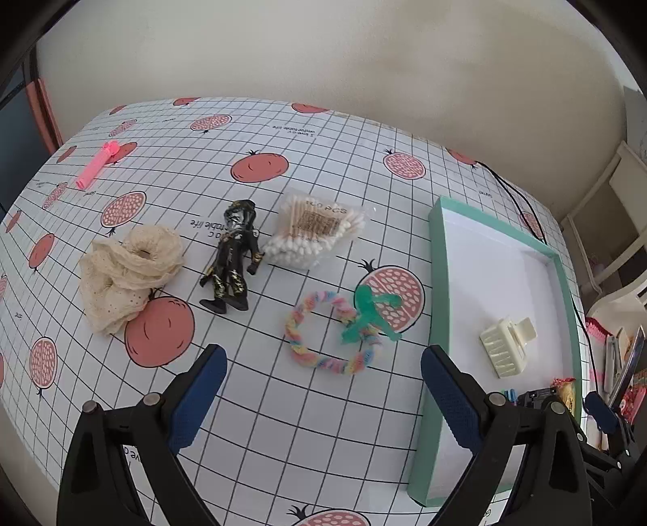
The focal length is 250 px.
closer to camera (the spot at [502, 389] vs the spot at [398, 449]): spot at [398, 449]
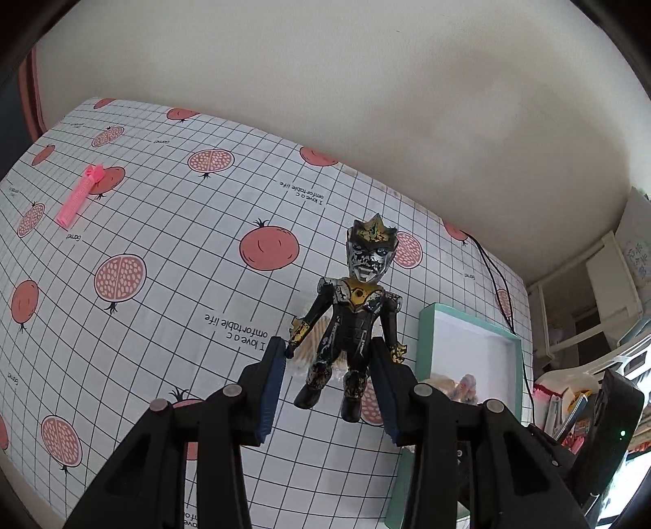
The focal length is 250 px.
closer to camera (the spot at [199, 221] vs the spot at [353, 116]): spot at [199, 221]
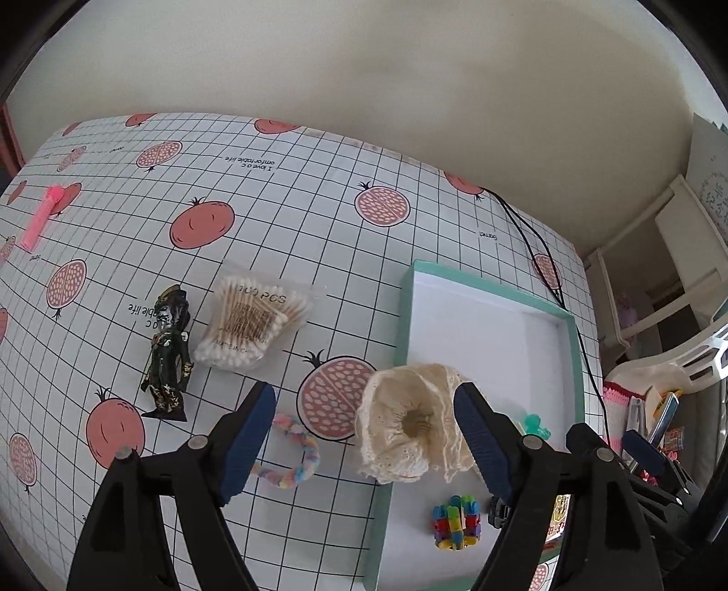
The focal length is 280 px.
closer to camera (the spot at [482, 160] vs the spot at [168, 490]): spot at [168, 490]
